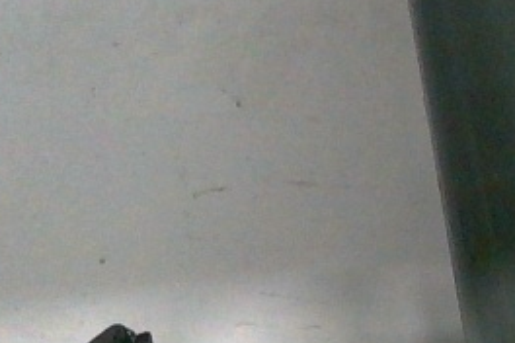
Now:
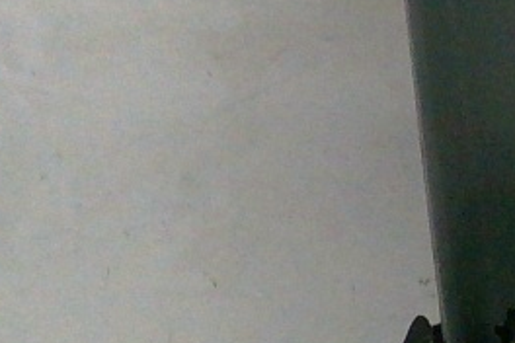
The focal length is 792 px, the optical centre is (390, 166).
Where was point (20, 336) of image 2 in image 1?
out of view
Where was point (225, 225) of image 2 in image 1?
[246, 31]
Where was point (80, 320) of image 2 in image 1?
[60, 155]
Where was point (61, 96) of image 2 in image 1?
out of view
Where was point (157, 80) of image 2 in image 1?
out of view
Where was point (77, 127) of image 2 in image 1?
out of view
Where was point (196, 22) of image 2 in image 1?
out of view
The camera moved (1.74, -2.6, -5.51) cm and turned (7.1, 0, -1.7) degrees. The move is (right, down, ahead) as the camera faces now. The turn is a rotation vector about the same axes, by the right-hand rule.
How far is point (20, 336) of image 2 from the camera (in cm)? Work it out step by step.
In image 1: out of view, so can't triangulate
Depth by eye: about 20.5 cm
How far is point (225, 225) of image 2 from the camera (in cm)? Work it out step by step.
In image 1: (246, 31)
Lens distortion: small
Without the rotation = (246, 31) rotated by (-7.1, 0, 1.7) degrees = (251, 126)
Disparity in y = 126 - 225 = -99 px
Pixels from centre = 126 - 166 = -40 px
Depth = (focal length * move down - pixels from centre * move ahead) / disparity = (792 * (-2.6) - (-40) * (-5.51)) / (-99) = (-2059.2 - 220.4) / (-99) = -2279.6 / (-99) = 23.0 cm
